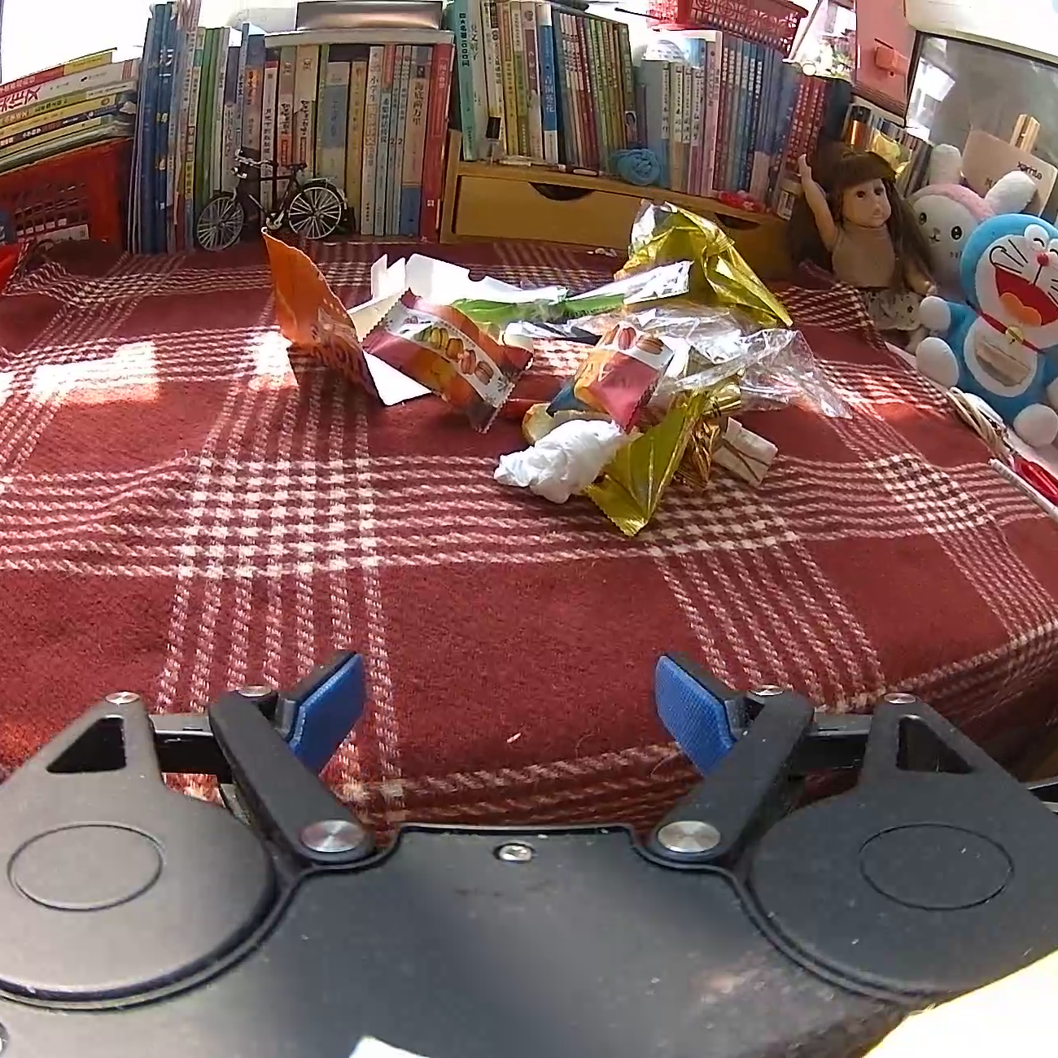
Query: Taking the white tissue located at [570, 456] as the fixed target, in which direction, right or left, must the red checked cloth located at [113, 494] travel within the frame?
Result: right
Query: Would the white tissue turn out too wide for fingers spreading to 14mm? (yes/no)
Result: yes
